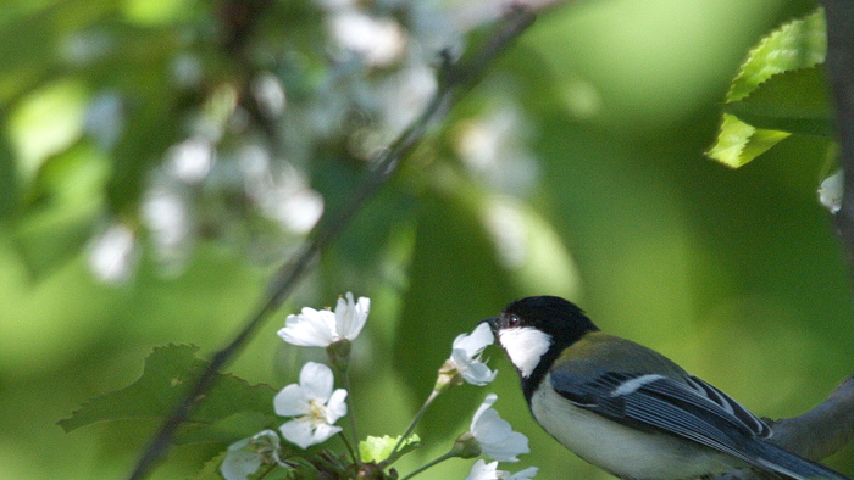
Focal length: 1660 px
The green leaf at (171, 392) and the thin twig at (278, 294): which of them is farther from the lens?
the green leaf

